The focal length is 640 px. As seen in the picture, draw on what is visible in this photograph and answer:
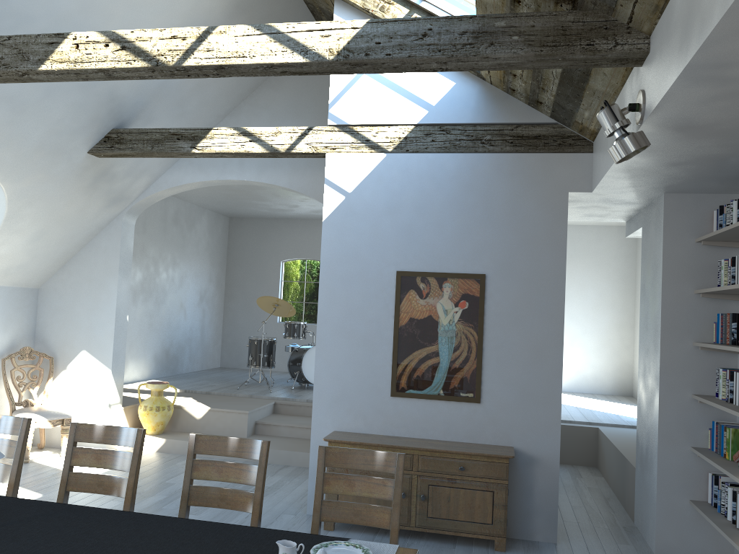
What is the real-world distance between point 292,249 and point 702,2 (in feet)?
33.9

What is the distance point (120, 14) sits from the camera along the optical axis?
16.2ft

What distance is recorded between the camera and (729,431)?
14.5ft

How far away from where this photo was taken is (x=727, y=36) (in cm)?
227

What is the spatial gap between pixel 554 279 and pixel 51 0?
4.22 meters

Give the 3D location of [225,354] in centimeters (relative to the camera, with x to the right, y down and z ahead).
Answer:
(-280, 151, 1247)

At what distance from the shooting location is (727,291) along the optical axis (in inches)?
172

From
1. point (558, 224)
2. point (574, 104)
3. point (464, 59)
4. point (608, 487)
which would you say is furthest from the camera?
point (608, 487)

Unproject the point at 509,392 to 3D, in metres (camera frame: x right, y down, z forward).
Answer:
(1.12, 0.93, 5.13)

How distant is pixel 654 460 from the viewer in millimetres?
4982

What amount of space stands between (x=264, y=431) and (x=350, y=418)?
2826 millimetres

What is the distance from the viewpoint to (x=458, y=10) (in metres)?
5.13

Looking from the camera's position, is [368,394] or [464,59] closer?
[464,59]

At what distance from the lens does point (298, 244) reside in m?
12.3

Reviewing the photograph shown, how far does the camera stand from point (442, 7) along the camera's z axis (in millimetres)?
5267

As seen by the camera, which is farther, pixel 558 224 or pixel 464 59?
pixel 558 224

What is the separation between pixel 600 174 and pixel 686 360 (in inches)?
62.2

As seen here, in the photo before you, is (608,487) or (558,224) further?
(608,487)

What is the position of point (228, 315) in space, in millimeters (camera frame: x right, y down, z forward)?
(-2757, 754, 12506)

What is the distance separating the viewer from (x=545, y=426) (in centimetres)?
506

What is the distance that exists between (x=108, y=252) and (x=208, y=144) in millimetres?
2353

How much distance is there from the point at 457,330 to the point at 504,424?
83 centimetres

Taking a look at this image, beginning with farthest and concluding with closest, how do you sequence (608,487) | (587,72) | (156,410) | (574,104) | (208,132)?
(156,410) > (608,487) > (208,132) > (574,104) > (587,72)
